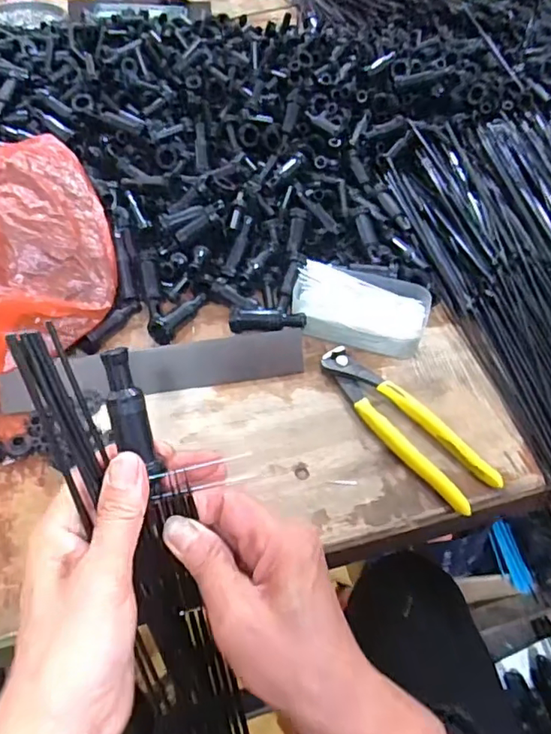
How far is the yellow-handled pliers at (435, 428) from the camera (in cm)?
44.1
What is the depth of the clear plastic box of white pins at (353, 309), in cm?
50.9
